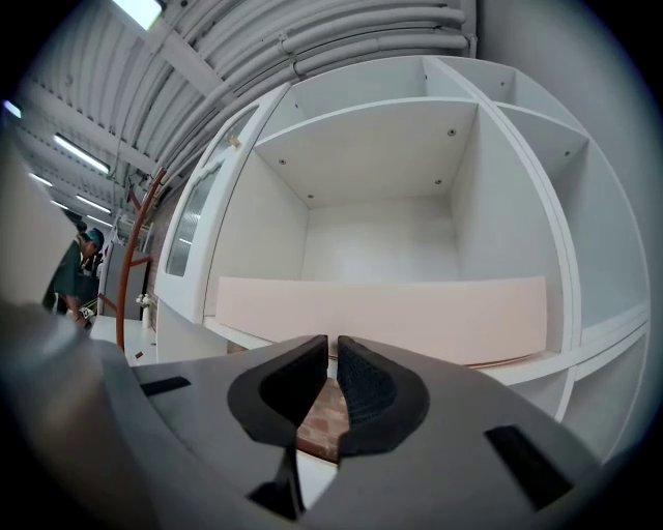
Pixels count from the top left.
- Camera distance of pixel (470, 209)? Measure in cm. A rough figure will do.
- Around 21 centimetres.
- Pixel (455, 174) and pixel (338, 171): distance? Measure in cm. A rough figure will do.
- Around 24 centimetres.
- Of the two, pixel (437, 200) and pixel (455, 174), which one is farther back?
- Pixel (437, 200).
